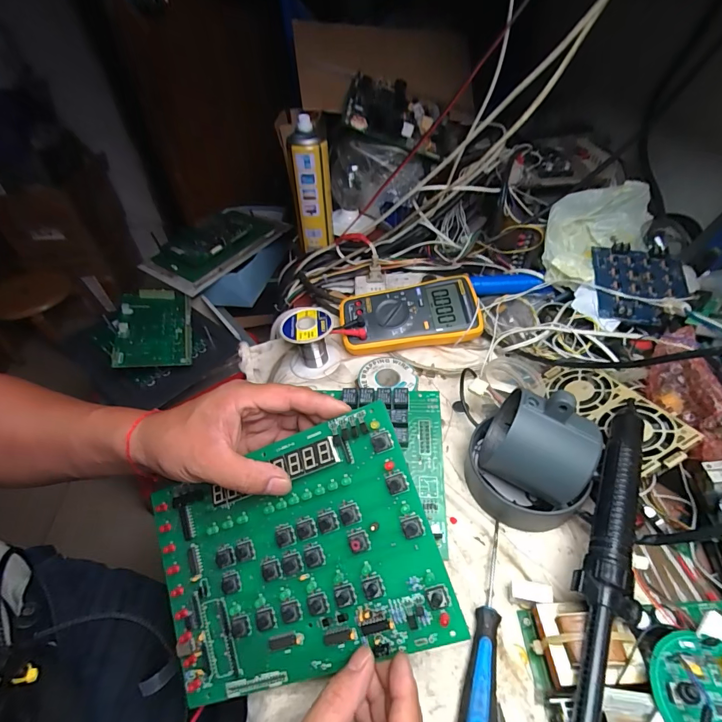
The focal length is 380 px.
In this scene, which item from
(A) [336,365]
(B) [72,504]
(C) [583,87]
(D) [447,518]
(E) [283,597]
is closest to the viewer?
(E) [283,597]

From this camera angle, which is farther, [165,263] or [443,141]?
[165,263]

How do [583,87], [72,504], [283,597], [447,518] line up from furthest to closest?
[72,504], [583,87], [447,518], [283,597]

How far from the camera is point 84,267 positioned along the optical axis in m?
1.380

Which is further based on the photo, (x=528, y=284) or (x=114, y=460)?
(x=528, y=284)

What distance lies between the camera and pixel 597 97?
29.82 inches

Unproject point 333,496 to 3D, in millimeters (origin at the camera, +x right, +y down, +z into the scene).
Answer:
(-20, 99, 279)

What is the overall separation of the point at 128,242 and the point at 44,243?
355mm

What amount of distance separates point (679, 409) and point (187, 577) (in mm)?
460

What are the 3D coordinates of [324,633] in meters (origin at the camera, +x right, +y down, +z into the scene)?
(-0.025, 0.188, 0.265)

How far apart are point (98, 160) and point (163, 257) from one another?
90.0 cm

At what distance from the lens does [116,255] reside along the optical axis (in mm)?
1464

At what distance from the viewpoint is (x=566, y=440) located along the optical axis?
30.6 centimetres

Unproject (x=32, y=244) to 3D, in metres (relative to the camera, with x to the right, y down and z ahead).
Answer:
(-1.110, -0.394, 1.296)

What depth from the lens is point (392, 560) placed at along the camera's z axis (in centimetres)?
26.0

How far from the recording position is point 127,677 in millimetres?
371

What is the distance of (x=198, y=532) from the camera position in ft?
1.006

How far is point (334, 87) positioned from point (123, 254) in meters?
1.132

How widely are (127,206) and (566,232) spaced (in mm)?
1665

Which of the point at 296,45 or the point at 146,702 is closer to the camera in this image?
the point at 146,702

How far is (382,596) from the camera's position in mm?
257

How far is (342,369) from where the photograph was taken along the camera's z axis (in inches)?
19.16

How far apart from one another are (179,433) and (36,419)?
14.6 centimetres
